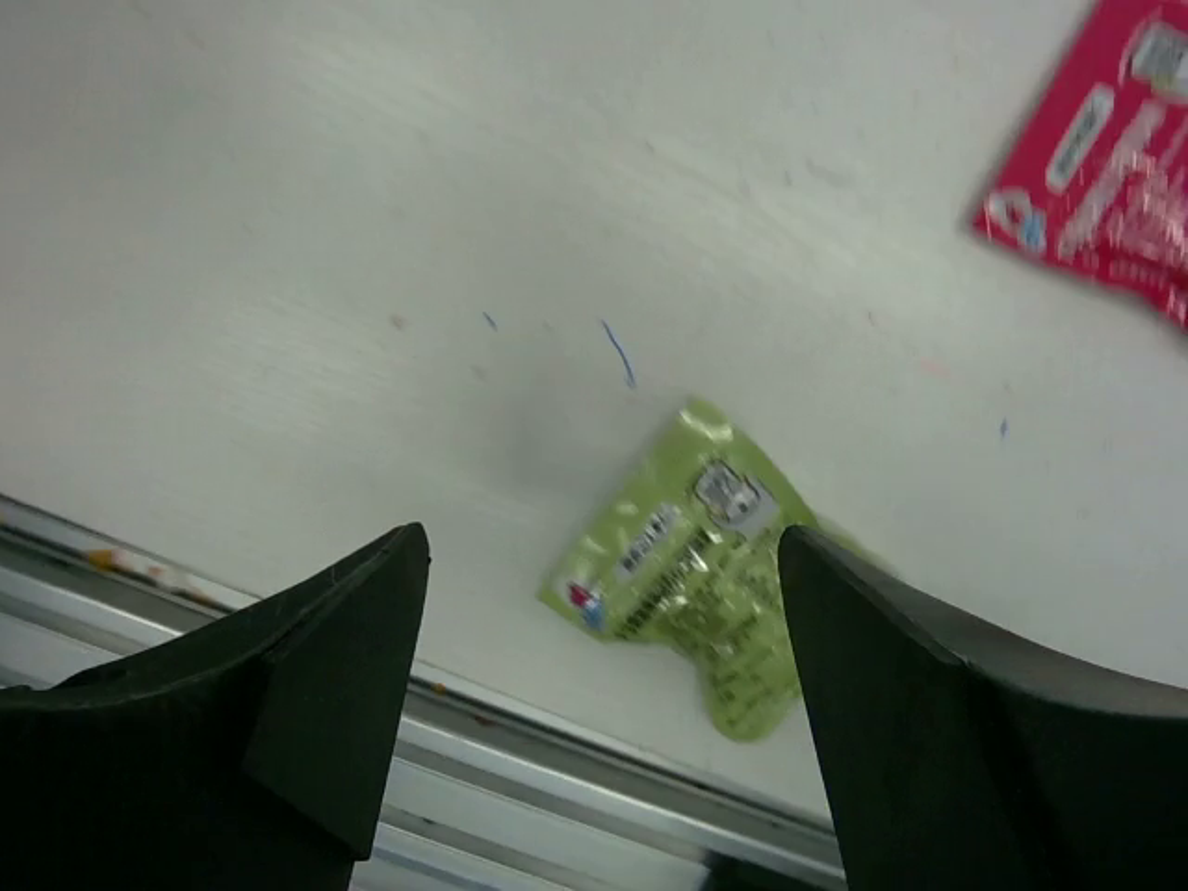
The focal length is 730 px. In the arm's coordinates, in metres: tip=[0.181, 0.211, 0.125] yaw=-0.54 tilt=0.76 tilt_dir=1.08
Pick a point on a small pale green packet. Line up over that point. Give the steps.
Small pale green packet: pixel (697, 576)
Spot straight below the gripper: (621, 468)
Offset right in the image ≈ 0.028 m
Offset up in the image ≈ -0.038 m
Image right, in the arm's axes = (cos(yaw), sin(yaw)) = (cos(-0.54), sin(-0.54)) = (0.858, -0.514)
Image up, in the arm's axes = (-sin(yaw), cos(yaw)) = (0.514, 0.858)
Move = offset right * image right + offset up * image up = 0.028 * (0.858, -0.514) + (-0.038) * (0.514, 0.858) = (0.004, -0.047) m
Goal = tip + move = (0.181, 0.211) + (0.004, -0.047) = (0.185, 0.164) m
Length of the move = sqrt(0.004^2 + (-0.047)^2) = 0.047 m
Lined up before moving (within 0.02 m)? 0.047 >= 0.02, so no
